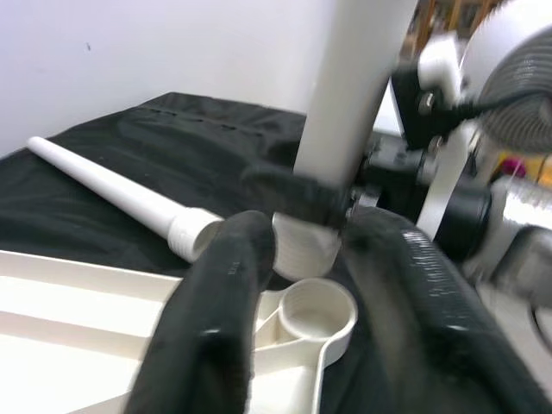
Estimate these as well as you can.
Need the closer of the surface at column 228, row 123 and the surface at column 290, row 216 to the camera. the surface at column 290, row 216
Is the surface at column 185, row 177 nearer to the point the photo was taken from than the surface at column 282, row 303? no
Looking at this photo, what's the depth of the surface at column 340, row 375? 22.3 centimetres
In the actual world, the surface at column 106, row 300 is how far from the surface at column 314, row 392? 16.4 centimetres
Quick one: the surface at column 314, row 392 or the surface at column 106, row 300, which is farther out from the camera? the surface at column 106, row 300
For the log: distance between the surface at column 228, row 123 and the surface at column 185, row 177? 16.9 centimetres
how far the surface at column 340, row 375 from the surface at column 282, row 303 5.9 centimetres
